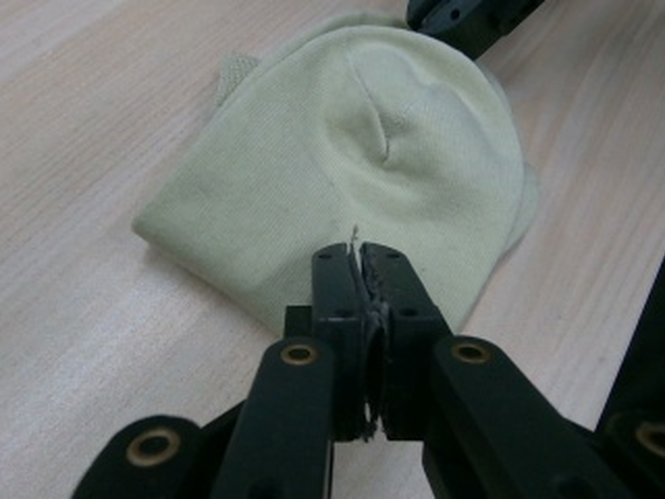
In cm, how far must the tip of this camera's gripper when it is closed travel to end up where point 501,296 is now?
4.8

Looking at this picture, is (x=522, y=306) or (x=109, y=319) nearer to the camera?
(x=109, y=319)

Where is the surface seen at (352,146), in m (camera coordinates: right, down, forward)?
(0.005, -0.025, 0.109)

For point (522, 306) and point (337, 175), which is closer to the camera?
point (337, 175)

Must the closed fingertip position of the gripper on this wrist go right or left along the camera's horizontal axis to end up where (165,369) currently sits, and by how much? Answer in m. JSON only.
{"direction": "left", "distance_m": 0.047}

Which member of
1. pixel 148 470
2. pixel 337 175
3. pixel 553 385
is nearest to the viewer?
pixel 148 470

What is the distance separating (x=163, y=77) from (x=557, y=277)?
13.7 cm

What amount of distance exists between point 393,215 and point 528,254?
6.0 cm

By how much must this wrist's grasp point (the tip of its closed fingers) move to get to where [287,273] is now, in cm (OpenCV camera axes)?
(-1.6, -0.2, -1.5)

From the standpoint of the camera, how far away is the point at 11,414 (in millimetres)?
98

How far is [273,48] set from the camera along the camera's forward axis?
152mm

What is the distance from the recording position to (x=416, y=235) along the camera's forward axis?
0.343 feet

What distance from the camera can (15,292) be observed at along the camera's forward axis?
0.11 meters

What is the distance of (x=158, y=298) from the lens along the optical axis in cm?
11.4

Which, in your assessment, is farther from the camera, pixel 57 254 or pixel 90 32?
pixel 90 32

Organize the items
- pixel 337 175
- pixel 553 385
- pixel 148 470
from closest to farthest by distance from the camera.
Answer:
pixel 148 470
pixel 337 175
pixel 553 385

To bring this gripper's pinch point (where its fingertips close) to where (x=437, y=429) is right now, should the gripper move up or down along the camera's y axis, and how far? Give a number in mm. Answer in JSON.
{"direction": "down", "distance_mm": 21}

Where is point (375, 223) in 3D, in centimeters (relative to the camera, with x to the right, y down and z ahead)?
(1.0, -0.6, 10.4)

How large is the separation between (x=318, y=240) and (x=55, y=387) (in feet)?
0.23

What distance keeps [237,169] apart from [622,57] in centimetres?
17.6

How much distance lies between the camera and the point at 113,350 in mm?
107

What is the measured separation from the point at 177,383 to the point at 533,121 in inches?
5.70

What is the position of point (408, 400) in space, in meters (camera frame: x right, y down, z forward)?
(0.012, 0.025, 0.074)

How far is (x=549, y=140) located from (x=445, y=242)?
0.08 metres

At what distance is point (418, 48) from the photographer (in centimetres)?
12.5

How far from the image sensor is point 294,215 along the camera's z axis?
0.10m

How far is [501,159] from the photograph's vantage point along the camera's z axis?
0.365 ft
